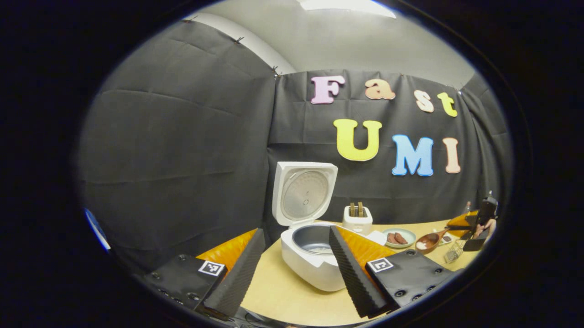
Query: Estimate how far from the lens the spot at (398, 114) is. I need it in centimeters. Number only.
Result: 80.4
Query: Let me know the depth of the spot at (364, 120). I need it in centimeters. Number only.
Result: 92.0
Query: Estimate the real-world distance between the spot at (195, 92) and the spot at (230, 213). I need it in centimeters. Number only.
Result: 85.1
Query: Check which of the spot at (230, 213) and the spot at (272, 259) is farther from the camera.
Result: spot at (230, 213)
